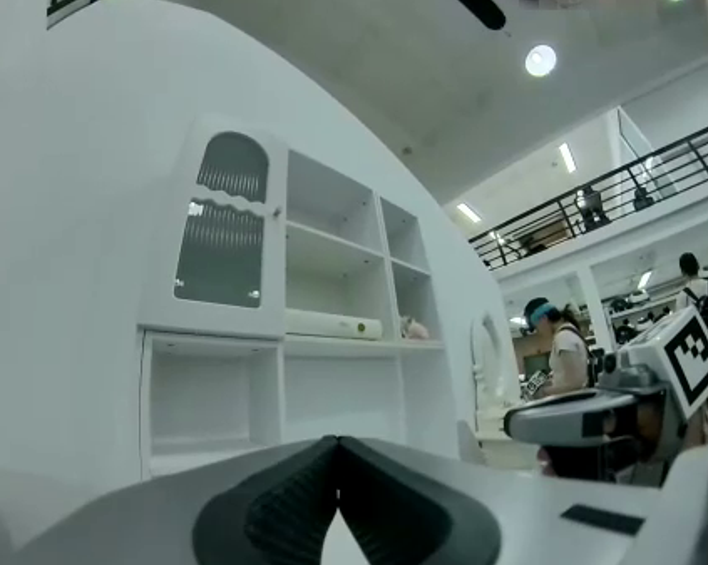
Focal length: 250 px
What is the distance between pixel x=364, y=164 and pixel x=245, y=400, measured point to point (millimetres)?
I get 1450 millimetres.
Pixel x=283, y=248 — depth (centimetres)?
The camera is 60.8 centimetres from pixel x=283, y=248.
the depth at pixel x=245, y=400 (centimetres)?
Estimated at 62.6 centimetres.
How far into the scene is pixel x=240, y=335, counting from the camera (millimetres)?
Somewhere near 464 millimetres.
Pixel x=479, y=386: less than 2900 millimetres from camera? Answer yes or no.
Yes
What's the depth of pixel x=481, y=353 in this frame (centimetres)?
Maybe 165.7 centimetres.
